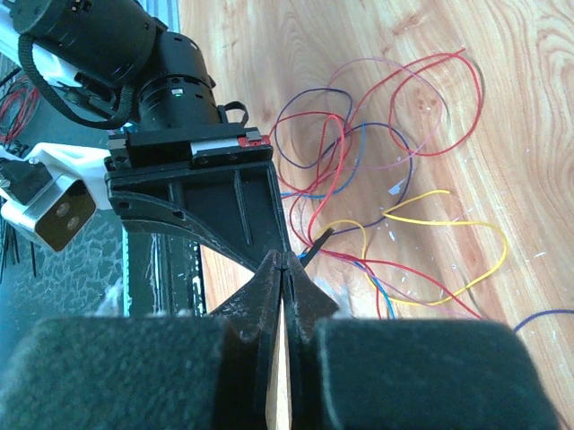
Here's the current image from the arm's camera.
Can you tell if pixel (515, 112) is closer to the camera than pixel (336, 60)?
yes
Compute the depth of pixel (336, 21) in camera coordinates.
roughly 15.0 inches
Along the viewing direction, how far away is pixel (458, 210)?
roughly 11.0 inches
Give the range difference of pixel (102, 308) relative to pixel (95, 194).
roughly 9.4 inches
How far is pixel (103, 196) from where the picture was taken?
roughly 9.2 inches
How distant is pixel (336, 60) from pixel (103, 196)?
roughly 10.6 inches
